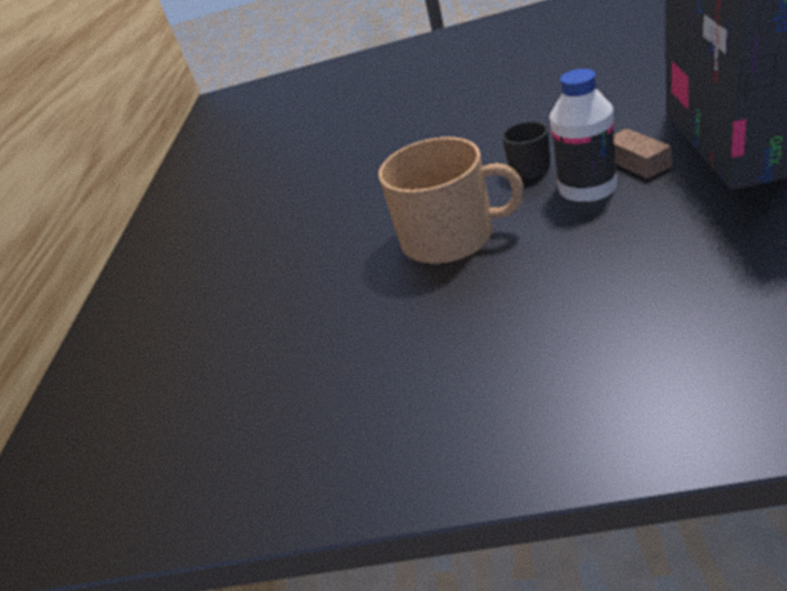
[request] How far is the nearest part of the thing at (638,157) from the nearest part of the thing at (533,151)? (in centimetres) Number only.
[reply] 5.5
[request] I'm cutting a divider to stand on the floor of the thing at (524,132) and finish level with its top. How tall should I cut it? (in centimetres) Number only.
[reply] 4.2
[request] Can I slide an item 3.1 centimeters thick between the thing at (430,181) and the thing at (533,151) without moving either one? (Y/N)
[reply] Y
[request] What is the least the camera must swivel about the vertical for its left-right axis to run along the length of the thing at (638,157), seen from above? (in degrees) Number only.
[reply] 64
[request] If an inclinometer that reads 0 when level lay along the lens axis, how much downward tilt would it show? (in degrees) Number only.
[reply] 39
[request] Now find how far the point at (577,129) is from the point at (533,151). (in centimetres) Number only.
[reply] 8.4
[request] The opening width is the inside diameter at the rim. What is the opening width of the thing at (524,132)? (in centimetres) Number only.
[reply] 4.4
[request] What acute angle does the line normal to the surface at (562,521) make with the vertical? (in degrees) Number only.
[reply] 88
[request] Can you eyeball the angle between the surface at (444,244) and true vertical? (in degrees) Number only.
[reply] 1
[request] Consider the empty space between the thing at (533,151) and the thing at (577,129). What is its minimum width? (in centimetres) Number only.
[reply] 2.3
